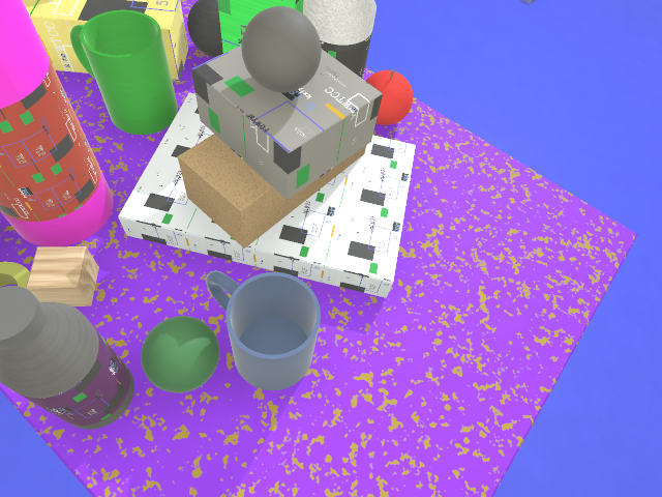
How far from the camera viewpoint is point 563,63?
1923 millimetres

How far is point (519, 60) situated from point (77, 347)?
203.5 centimetres

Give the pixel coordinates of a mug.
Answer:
(269, 326)

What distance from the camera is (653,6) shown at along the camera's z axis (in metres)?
2.236

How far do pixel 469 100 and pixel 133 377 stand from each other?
1.650 metres

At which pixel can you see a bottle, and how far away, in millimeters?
(60, 360), 263 millimeters

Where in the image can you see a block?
(63, 275)

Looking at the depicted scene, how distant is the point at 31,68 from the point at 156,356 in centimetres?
20.6

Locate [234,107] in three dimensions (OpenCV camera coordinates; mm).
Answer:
(-71, -103, 347)

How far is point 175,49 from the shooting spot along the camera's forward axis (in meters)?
0.527

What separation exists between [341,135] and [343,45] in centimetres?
12.3

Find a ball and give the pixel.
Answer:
(281, 49)

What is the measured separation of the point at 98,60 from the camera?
432 mm

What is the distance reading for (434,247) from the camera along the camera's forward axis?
18.44 inches

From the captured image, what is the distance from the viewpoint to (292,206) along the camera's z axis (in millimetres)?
430

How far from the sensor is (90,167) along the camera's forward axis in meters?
0.399

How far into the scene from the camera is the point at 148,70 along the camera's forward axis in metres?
0.450

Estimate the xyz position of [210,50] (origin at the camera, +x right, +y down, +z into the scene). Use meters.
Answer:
(-0.141, -0.231, 0.553)

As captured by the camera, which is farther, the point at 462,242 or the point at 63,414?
the point at 462,242

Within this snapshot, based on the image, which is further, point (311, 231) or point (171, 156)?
point (171, 156)
